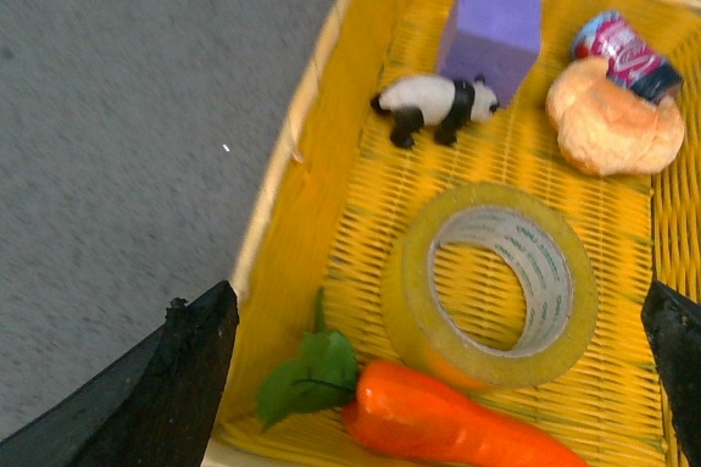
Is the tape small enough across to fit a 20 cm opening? Yes.
